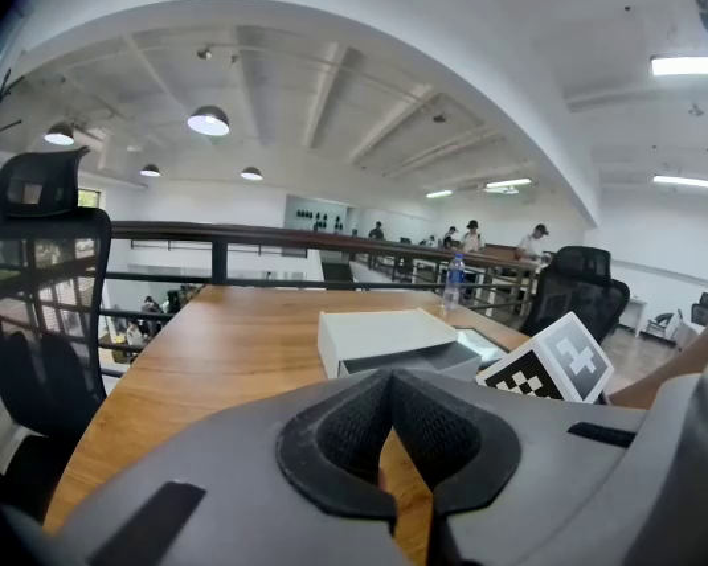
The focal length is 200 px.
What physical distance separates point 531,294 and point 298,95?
518.4cm

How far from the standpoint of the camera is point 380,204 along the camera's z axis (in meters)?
6.053

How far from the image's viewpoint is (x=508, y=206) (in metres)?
4.297

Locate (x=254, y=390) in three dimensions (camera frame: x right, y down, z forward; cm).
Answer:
(-15.4, 16.3, 27.8)

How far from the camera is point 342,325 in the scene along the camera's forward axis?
1.214ft

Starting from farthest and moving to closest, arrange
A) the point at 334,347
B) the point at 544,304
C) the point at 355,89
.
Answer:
the point at 355,89 > the point at 544,304 > the point at 334,347

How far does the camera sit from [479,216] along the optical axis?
16.650 feet

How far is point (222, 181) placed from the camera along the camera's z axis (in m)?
4.980

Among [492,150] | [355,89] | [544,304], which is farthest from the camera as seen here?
[492,150]

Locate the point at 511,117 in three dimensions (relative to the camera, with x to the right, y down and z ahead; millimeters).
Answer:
(1208, -1337, 976)

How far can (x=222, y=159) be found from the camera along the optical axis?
15.319 ft

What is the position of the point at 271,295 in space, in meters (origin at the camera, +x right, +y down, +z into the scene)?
(-0.291, 0.046, 0.699)

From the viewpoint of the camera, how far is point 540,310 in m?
0.827

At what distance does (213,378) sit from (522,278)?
2.497m

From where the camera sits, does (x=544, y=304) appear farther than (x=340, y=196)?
No

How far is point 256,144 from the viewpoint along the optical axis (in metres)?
4.788

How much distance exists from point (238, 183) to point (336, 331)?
257.95 inches

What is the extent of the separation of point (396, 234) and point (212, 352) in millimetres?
5828

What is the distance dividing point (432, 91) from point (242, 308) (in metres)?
3.632

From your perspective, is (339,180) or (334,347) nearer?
(334,347)

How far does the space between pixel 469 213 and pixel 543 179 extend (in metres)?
2.455

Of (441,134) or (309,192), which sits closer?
(441,134)

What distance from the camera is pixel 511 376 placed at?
11.7 cm
